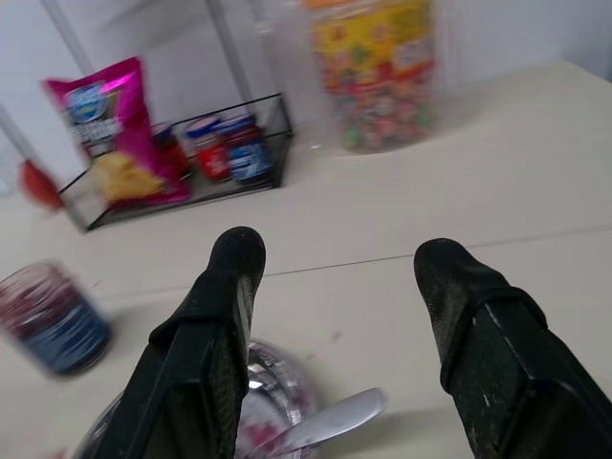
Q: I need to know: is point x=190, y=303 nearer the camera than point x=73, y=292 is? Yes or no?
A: yes
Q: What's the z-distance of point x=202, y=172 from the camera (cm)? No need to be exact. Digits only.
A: 58
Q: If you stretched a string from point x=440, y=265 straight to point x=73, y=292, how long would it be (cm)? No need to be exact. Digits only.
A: 29
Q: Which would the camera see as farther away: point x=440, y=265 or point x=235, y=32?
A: point x=235, y=32
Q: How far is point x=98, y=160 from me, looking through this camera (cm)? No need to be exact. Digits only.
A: 48
